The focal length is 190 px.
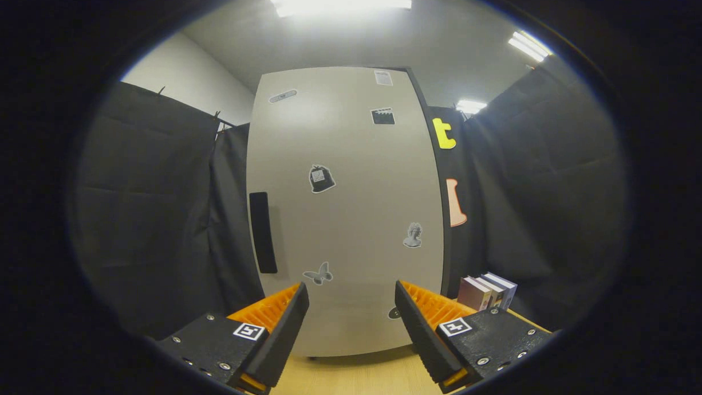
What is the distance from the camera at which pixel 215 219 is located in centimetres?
81.5

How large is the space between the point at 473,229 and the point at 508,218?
22.6 cm

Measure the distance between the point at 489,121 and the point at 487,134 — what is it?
0.11m

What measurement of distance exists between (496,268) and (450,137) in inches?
37.27

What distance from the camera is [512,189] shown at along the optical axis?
0.74 metres

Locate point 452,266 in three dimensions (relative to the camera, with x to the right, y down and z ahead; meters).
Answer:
(0.545, 0.418, 0.841)

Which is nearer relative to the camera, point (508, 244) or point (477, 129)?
point (508, 244)

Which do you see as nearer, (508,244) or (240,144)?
(508,244)

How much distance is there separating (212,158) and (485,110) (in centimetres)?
176.9

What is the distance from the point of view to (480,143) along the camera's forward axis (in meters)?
0.96

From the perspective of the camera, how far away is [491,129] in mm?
864

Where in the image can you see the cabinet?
[347, 210]

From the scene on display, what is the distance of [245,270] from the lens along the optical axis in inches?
30.31

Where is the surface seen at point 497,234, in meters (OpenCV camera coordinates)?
(0.808, 0.223, 0.785)

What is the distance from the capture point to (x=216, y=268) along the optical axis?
2.427 ft

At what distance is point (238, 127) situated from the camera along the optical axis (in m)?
0.95

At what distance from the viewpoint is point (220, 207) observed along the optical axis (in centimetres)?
83.6
